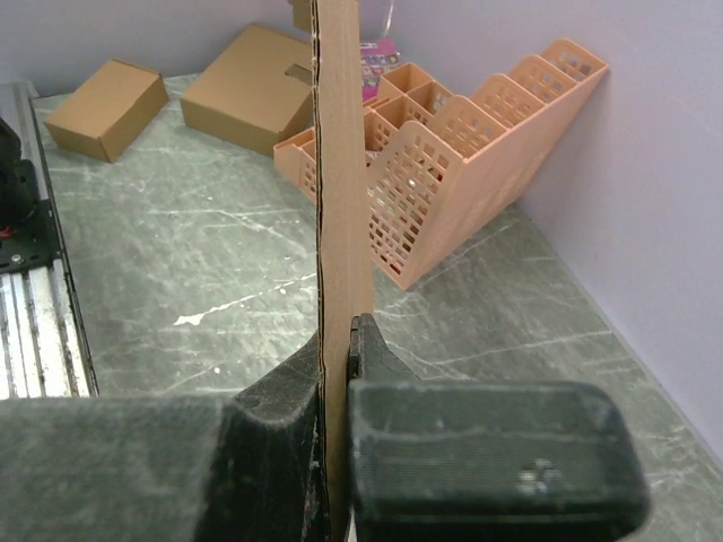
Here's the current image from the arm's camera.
What's the end-to-end length of the cardboard box at x=106, y=113? Roughly is fine.

Approximately 19 cm

What's the depth of the cardboard box at x=106, y=113 in this frame? Roughly is fine.

Approximately 70 cm

